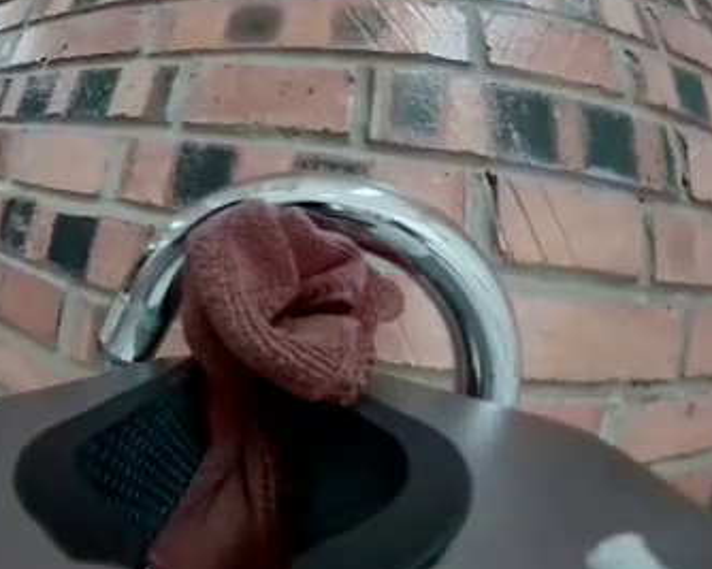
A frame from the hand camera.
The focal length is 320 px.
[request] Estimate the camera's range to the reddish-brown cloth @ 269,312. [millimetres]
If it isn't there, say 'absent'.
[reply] 77
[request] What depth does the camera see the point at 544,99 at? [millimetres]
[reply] 187
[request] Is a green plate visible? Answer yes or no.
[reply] no
